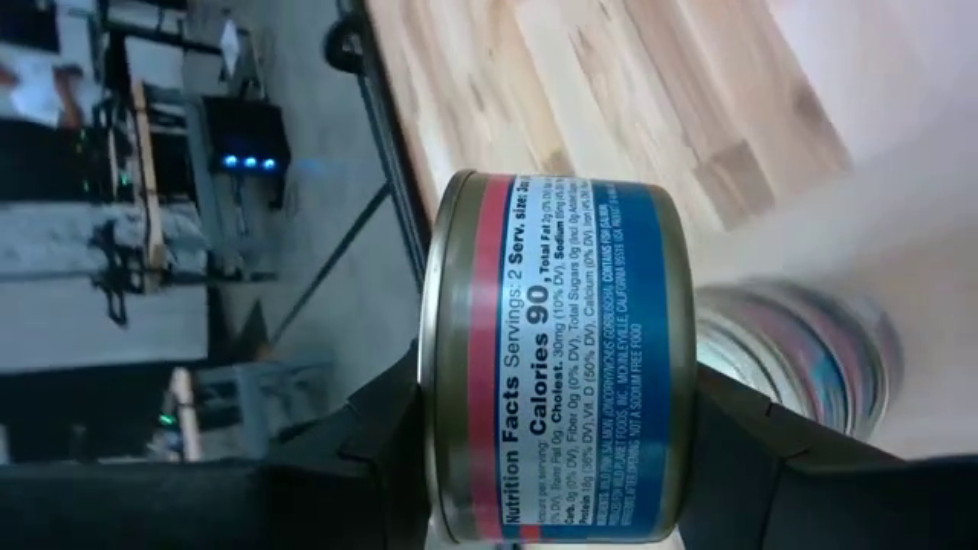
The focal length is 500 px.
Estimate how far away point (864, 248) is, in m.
0.23
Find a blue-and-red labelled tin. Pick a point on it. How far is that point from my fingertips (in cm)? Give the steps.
Where the fingertips would meet: at (539, 366), depth ≈ 11.0 cm
Blue-and-red labelled tin: at (558, 359), depth ≈ 8.1 cm
Forward = object depth − fingertip depth = 8.1 − 11.0 = -2.9 cm
Right of the fingertips ≈ 0.1 cm
Down from the fingertips ≈ -0.6 cm
Straight-line distance = √(forward² + right² + down²) = √((-2.9)² + 0.1² + (-0.6)²) = 3.0 cm
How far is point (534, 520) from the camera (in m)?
0.09
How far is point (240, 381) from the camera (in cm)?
289.5
